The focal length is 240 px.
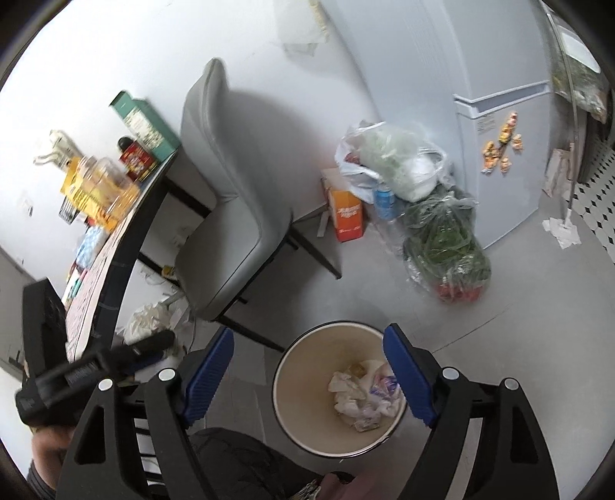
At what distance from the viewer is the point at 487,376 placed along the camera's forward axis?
0.51 metres

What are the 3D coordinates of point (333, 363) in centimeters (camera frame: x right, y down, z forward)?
(5.9, 23.1, 51.5)

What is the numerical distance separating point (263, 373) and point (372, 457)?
559mm

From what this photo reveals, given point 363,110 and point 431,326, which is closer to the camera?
point 431,326

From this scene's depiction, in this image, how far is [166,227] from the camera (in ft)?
3.46

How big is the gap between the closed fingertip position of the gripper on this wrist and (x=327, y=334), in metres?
0.32

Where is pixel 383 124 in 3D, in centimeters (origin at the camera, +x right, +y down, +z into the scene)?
(23.9, -43.8, 62.2)

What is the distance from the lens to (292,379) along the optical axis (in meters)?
0.42

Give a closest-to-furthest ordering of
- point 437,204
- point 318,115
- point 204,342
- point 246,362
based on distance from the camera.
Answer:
1. point 437,204
2. point 318,115
3. point 246,362
4. point 204,342

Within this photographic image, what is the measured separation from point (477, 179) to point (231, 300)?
73.6 centimetres

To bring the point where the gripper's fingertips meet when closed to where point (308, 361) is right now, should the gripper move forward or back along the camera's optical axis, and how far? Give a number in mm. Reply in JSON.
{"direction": "forward", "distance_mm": 322}

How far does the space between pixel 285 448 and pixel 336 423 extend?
43.0 cm

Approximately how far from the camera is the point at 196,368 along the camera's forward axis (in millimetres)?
75

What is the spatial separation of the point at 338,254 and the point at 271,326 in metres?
0.43

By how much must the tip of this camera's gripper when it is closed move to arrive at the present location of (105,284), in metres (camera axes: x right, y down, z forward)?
(-0.347, -0.001, 0.164)

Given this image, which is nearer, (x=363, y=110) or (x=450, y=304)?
(x=450, y=304)

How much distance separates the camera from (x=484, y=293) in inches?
25.15

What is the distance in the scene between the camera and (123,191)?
48.3cm

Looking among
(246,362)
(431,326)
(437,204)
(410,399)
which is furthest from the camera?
(246,362)

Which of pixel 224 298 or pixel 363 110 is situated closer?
pixel 224 298

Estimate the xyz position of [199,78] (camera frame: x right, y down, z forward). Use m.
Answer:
(-0.361, -0.616, 0.541)

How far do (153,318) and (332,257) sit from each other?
1.20m

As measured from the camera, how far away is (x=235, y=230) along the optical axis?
0.71 metres

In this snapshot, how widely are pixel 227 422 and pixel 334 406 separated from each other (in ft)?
2.12

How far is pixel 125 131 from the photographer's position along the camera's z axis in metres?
0.61

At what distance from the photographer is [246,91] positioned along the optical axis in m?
0.68

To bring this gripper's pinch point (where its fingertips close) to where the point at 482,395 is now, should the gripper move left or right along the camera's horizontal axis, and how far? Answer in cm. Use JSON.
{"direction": "right", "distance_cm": 6.2}
